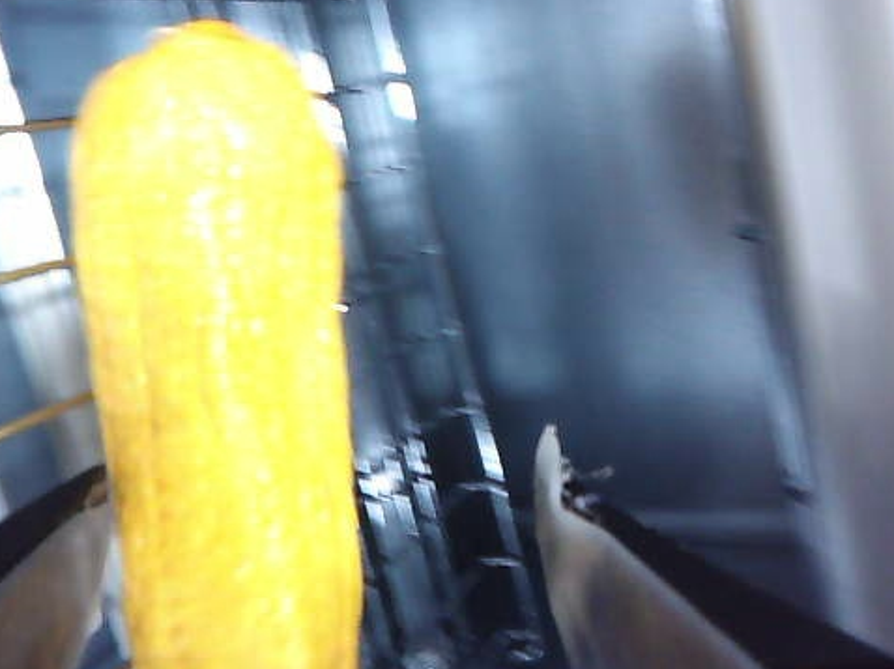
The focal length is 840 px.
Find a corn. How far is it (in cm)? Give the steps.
Position in the image: (214, 350)
Opposite edges: (98, 405), (348, 391)
Size in the image = sqrt((348 - 98)**2 + (405 - 391)**2) = 250 px
Physical size ~ 4.1 cm
Depth = focal length * physical size / size in the image = 840 * 4.1 / 250 = 13.8 cm
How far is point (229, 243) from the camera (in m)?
0.125
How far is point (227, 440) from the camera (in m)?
0.128
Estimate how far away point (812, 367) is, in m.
0.189
